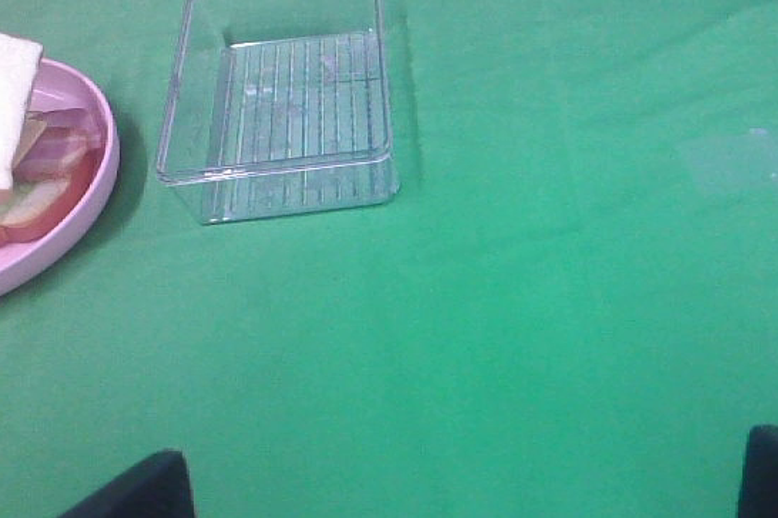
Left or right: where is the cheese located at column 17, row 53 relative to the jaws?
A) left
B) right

A

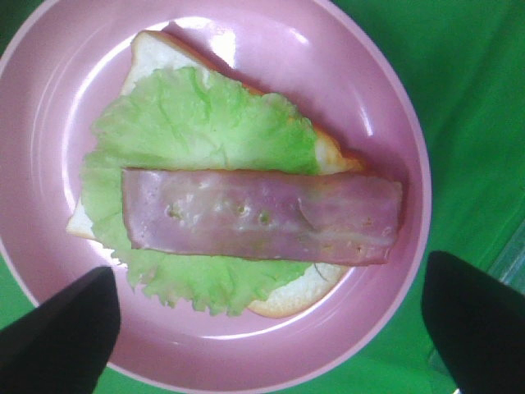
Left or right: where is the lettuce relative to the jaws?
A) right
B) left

B

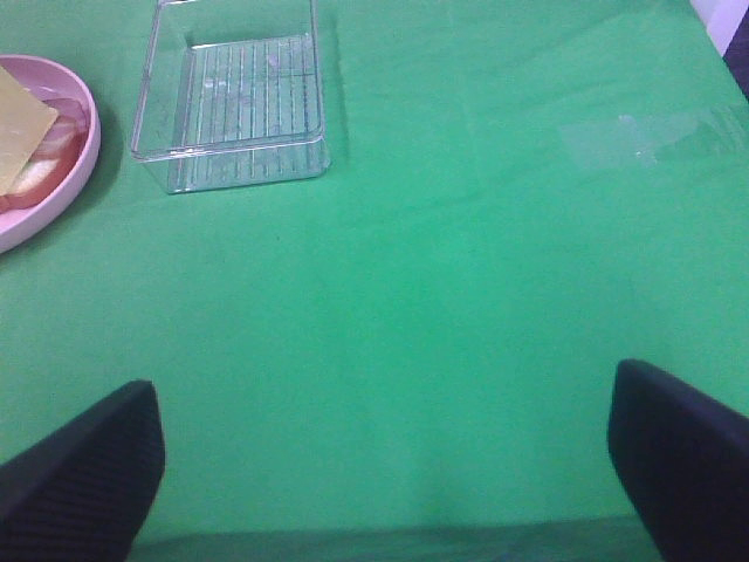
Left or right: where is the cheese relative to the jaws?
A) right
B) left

B

